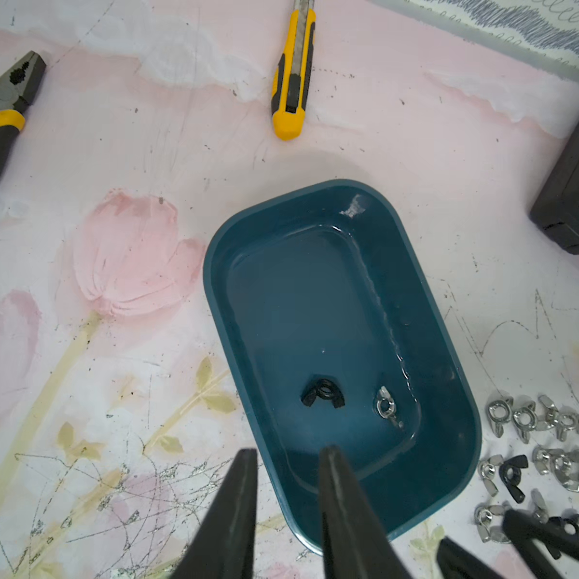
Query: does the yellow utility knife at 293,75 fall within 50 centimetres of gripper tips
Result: yep
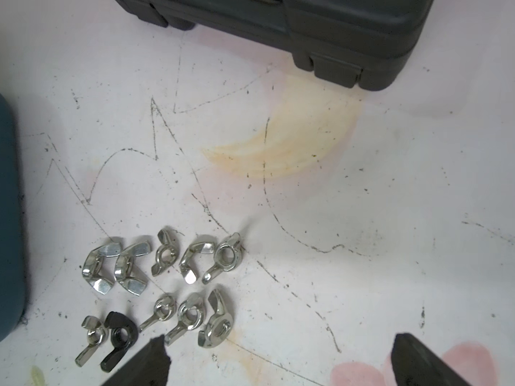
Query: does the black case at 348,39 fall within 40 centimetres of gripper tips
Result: yep
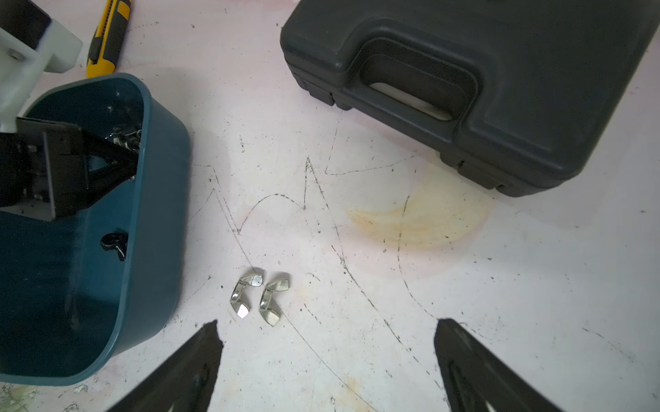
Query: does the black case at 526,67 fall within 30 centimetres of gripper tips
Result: yep
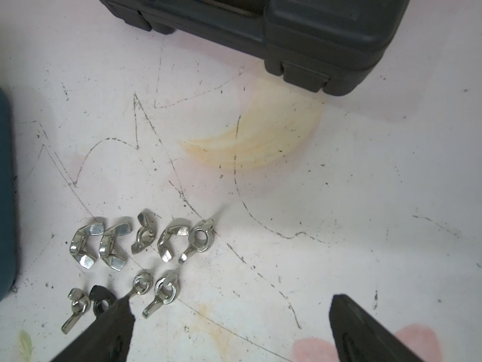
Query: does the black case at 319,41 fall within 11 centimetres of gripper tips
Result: nope
